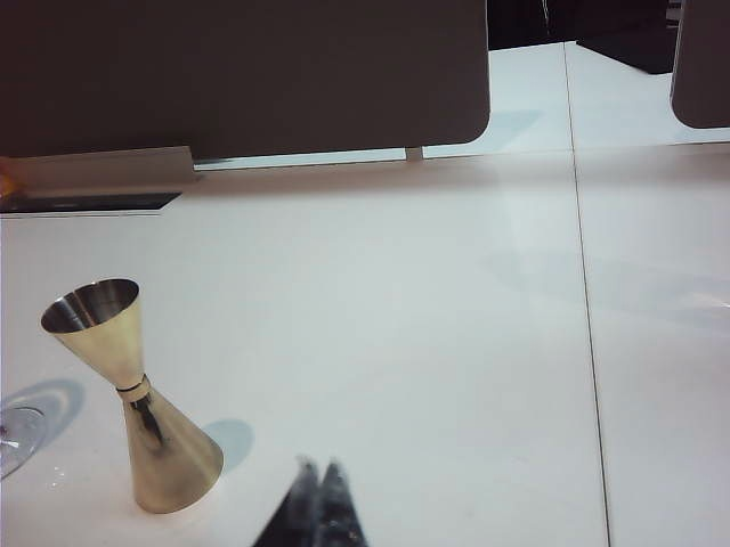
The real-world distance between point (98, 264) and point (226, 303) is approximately 0.211 m.
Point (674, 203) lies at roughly 0.487 m from the camera.
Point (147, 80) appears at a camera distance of 0.705 m.
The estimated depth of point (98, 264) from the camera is 0.577 m.
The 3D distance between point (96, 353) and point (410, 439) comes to 0.172 m.
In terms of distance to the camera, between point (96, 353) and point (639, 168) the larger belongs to point (639, 168).
